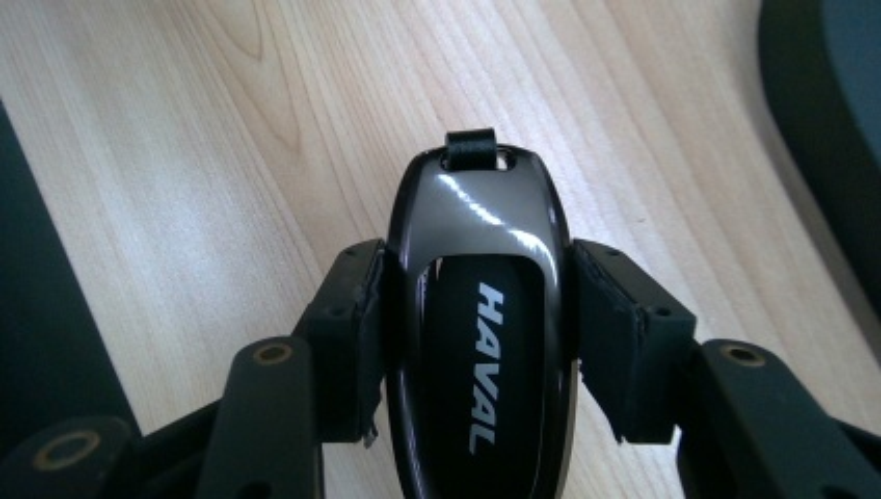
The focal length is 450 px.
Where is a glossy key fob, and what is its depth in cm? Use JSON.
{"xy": [481, 346], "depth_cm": 8.4}
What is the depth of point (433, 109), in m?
0.171
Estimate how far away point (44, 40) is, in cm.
17.7
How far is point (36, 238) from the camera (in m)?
0.174
